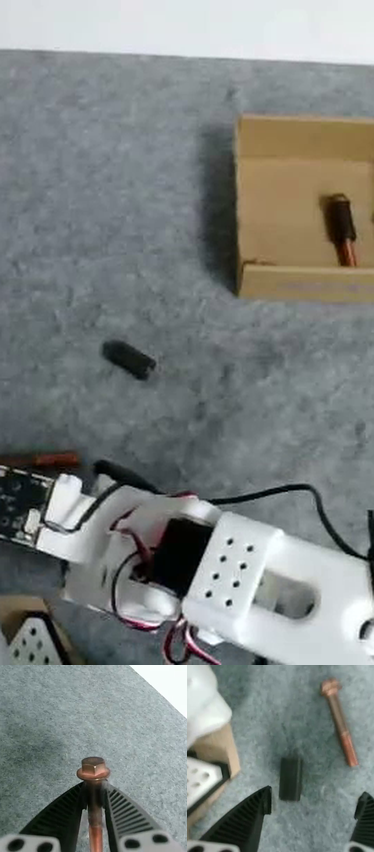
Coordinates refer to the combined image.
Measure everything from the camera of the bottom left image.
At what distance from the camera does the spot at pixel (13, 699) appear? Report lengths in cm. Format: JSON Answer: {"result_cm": 31.2}
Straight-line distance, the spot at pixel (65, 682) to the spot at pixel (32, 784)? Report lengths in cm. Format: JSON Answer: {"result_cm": 22.8}
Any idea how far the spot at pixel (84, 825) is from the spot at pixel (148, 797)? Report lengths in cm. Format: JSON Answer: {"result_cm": 12.0}
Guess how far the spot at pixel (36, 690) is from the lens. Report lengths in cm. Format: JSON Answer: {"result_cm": 33.7}
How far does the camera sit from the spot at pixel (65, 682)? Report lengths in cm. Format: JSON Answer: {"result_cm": 36.8}
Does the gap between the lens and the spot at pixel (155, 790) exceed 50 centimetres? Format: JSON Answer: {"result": false}
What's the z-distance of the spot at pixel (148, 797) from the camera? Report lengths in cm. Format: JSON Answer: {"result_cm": 29.3}
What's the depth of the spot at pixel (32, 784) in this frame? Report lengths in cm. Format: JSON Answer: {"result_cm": 25.2}
